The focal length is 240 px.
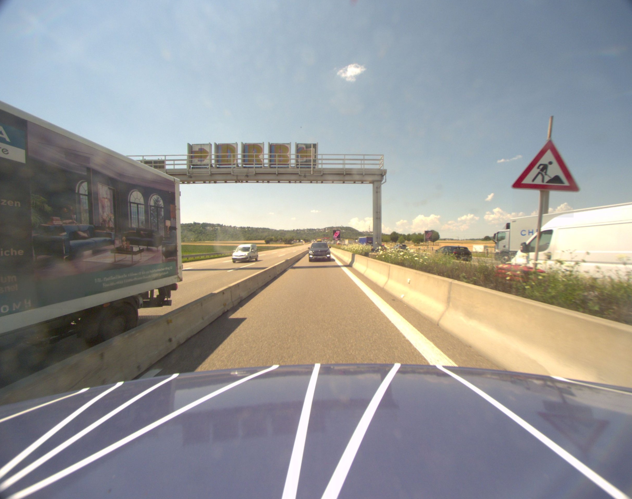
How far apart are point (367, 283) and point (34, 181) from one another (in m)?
9.08

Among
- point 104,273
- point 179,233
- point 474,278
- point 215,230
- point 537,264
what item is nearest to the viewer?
point 104,273

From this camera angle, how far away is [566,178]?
456cm

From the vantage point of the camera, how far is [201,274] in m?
14.3

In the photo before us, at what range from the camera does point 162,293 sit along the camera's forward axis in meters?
4.61

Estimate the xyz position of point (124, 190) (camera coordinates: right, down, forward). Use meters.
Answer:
(-3.02, -0.92, 3.75)

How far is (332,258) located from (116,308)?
22.7 m

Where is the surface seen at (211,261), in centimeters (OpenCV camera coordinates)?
(-1124, 130, 2563)

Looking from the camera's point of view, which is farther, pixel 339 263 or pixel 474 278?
pixel 339 263

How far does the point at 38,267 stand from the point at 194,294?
20.3 ft

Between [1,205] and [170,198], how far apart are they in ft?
8.73

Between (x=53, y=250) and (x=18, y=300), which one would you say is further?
(x=53, y=250)

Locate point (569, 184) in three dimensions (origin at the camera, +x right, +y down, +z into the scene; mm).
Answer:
(4939, -1251, 4528)

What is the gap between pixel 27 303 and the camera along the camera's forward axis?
2.50 metres

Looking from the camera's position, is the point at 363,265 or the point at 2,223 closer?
the point at 2,223

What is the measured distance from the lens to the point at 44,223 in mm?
2652

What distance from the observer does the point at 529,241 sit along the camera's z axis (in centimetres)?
1578

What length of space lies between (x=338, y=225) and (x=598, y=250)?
50231 mm

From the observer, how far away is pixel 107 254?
344 cm

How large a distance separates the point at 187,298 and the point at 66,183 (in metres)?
5.57

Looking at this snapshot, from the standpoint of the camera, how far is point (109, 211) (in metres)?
3.47

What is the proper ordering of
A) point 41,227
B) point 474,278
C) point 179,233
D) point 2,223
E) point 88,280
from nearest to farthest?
point 2,223
point 41,227
point 88,280
point 179,233
point 474,278

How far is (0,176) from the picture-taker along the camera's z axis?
2.30 meters
